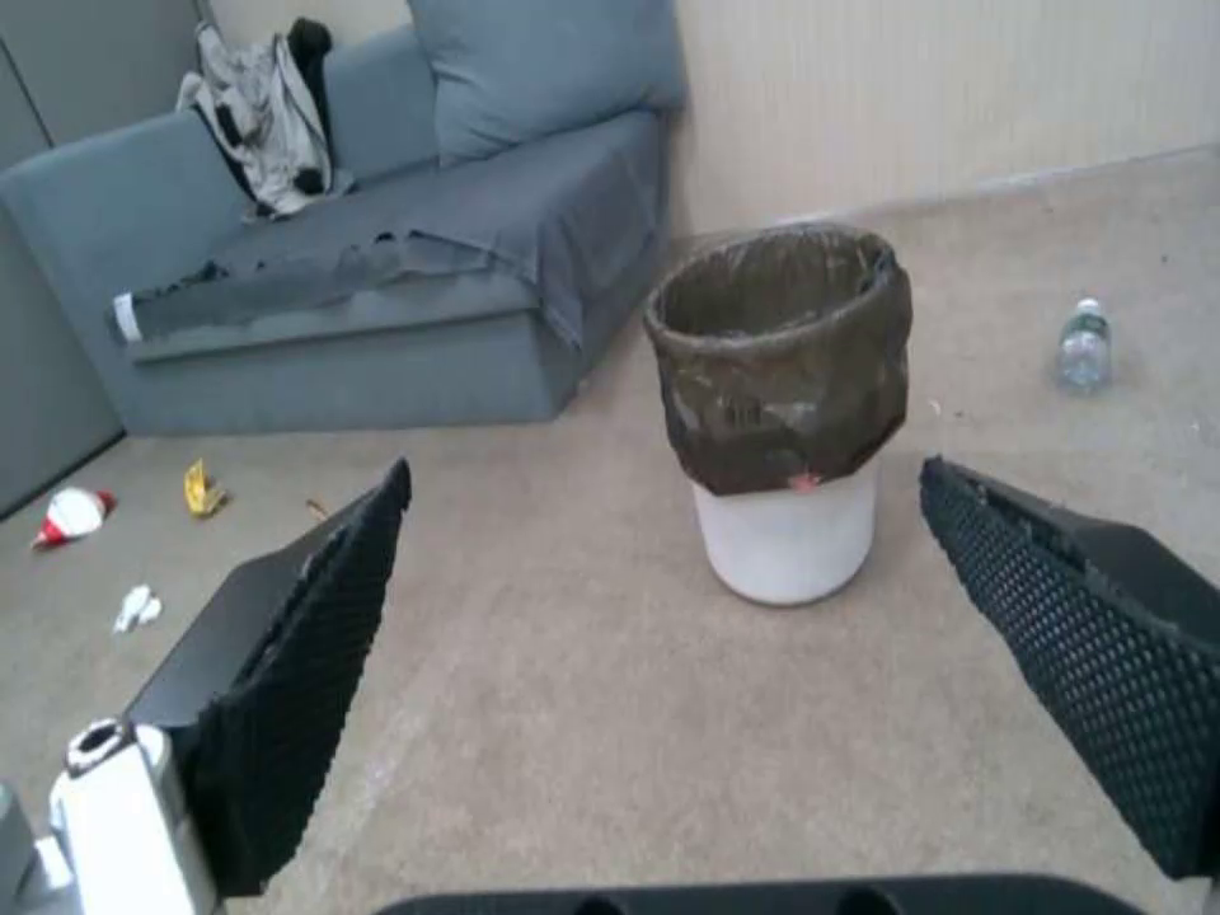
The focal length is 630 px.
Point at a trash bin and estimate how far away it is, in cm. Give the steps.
Pixel: (798, 446)
Opposite edges: (670, 440), (907, 390)
Size in pixels = √((907 - 670)² + (440 - 390)²) = 242 px
True size ≈ 23.0 cm
Distance from the camera = focal length × true size / size in pixels = 630 × 23.0 / 242 = 59.9 cm
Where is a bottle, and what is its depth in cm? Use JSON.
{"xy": [1087, 332], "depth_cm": 82.6}
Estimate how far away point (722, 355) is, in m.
0.549
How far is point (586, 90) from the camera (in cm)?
151.1
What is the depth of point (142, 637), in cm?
97.5
